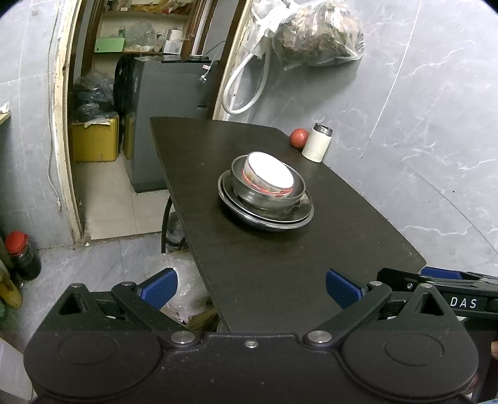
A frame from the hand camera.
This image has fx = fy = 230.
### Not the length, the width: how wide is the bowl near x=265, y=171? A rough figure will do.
3 in

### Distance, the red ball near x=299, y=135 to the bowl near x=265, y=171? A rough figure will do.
Estimated: 16 in.

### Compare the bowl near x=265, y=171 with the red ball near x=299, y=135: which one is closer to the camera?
The bowl is nearer.

